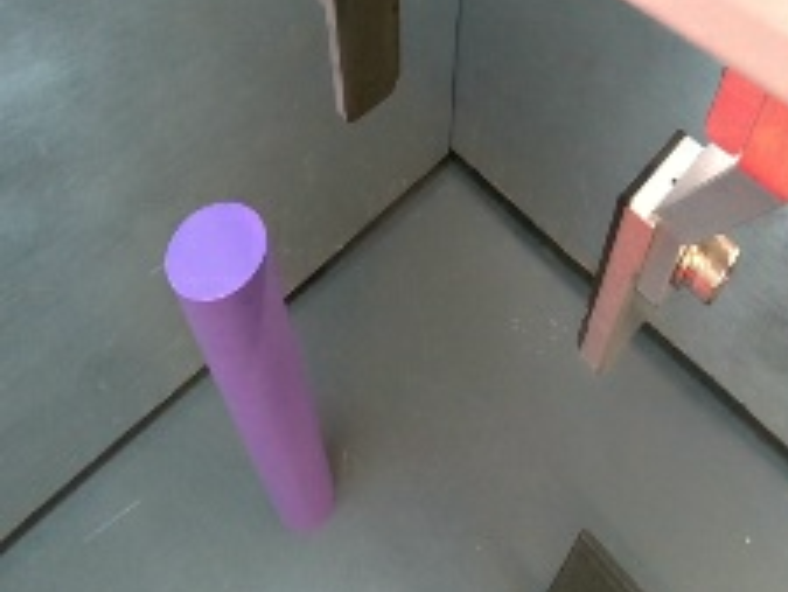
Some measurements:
Could you tell me the width of the purple cylinder peg located at <218, 264>?
Answer: approx. 3.2 centimetres
How long is the purple cylinder peg located at <218, 264> at its longest point?
Answer: approx. 14.4 centimetres
Depth reading at the purple cylinder peg located at <218, 264>?
Answer: approx. 17.6 centimetres
